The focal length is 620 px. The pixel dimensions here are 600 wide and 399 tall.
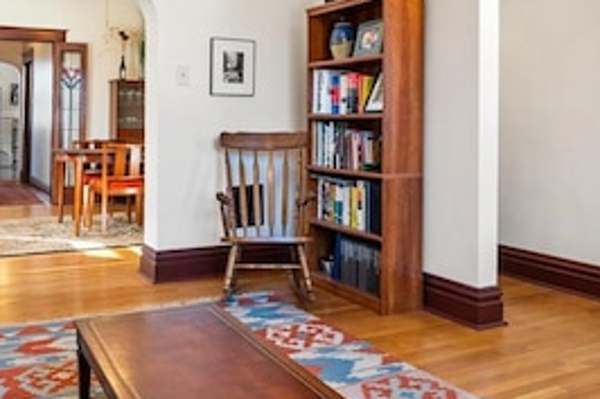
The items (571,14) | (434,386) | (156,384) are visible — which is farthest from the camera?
(571,14)

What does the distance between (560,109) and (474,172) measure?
129 cm

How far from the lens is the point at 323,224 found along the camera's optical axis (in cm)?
415

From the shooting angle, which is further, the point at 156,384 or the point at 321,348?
the point at 321,348

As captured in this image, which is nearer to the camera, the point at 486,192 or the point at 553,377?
the point at 553,377

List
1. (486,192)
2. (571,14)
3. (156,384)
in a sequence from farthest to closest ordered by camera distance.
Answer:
1. (571,14)
2. (486,192)
3. (156,384)

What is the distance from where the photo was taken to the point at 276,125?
4.71m

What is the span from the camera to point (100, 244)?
5.28 meters

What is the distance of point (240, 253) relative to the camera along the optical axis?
4160mm

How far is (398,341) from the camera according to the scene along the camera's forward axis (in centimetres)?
330

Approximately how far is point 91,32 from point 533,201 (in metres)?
5.51

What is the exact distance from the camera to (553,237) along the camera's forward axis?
179 inches

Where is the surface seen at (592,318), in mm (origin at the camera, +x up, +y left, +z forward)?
(-636, -1593, 3845)

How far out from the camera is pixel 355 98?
3968 mm

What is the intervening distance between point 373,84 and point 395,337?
57.7 inches

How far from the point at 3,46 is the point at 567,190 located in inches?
322

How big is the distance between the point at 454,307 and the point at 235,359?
6.91 ft

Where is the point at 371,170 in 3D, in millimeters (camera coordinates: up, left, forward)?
(196, -408, 3881)

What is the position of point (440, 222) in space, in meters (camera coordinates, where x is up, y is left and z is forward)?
(-0.11, -0.78, 3.77)

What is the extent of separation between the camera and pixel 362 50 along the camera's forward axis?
3.86 metres

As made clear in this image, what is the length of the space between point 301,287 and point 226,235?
0.56 m

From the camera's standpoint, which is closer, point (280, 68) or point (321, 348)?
point (321, 348)

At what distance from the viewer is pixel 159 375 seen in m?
1.70
